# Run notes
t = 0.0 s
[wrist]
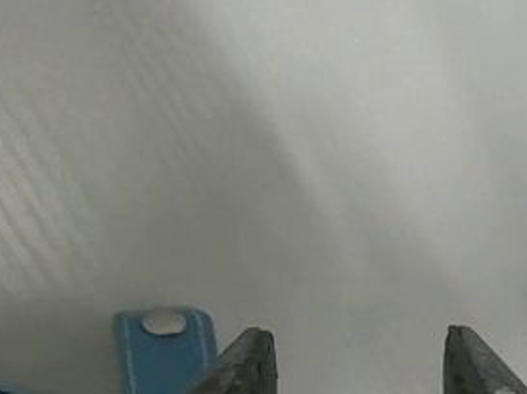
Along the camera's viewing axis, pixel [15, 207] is 18.2 cm out.
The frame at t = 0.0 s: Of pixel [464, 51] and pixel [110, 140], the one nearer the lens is pixel [110, 140].
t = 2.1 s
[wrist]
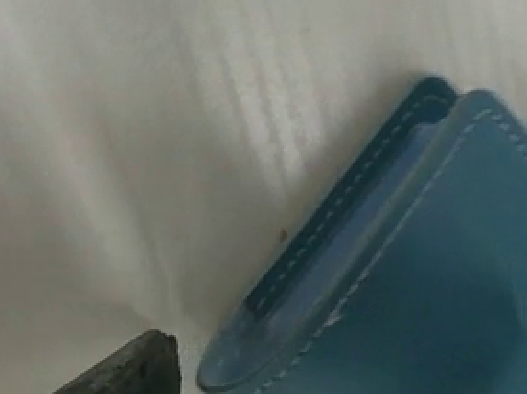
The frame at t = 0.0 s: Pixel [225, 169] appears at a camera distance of 20.6 cm.
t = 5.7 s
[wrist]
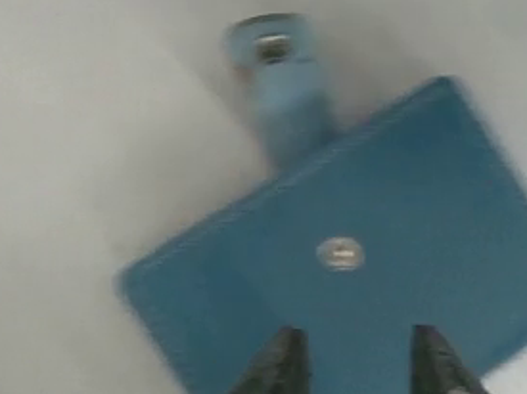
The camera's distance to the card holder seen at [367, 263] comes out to 21.8 cm.
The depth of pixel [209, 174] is 24.5 cm.
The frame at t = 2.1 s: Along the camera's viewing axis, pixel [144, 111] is 15.1 cm out.
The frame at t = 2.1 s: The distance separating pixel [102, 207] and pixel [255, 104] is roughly 3.3 cm.
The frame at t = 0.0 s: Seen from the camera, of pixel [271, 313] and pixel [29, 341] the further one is pixel [271, 313].
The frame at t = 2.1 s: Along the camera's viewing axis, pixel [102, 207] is 15.2 cm out.
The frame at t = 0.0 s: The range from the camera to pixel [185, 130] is 20.1 cm.
